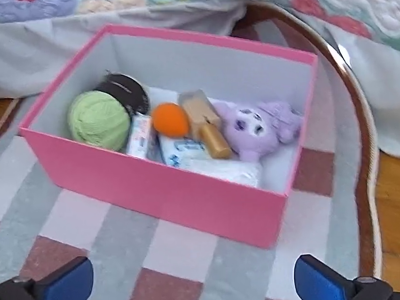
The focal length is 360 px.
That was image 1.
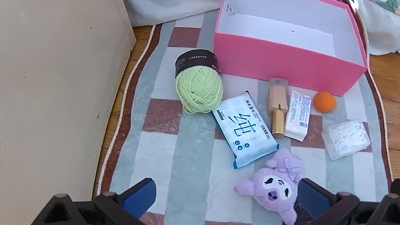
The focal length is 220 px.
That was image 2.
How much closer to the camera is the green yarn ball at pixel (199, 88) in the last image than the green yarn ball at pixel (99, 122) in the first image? 7.0 centimetres.
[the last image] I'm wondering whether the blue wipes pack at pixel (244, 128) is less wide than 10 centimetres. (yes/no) Yes.
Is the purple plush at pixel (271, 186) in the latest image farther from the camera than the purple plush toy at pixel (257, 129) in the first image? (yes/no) No.
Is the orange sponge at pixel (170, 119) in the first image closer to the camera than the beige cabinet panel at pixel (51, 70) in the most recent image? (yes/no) No.
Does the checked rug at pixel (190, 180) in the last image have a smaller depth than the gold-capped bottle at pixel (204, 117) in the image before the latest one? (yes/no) Yes.
